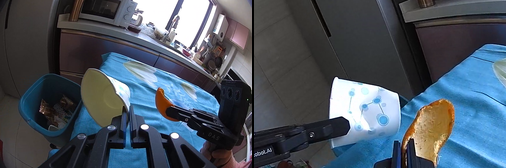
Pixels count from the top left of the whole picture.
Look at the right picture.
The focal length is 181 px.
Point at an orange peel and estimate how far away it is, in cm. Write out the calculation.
Pixel: (430, 130)
Edges: (404, 134), (440, 150)
Size in pixels = √((440 − 404)² + (150 − 134)²) = 39 px
True size ≈ 2.8 cm
Distance from the camera = focal length × true size / size in pixels = 181 × 2.8 / 39 = 13.0 cm
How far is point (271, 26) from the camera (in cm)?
101.9
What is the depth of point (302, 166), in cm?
128.6
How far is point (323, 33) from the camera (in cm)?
98.7
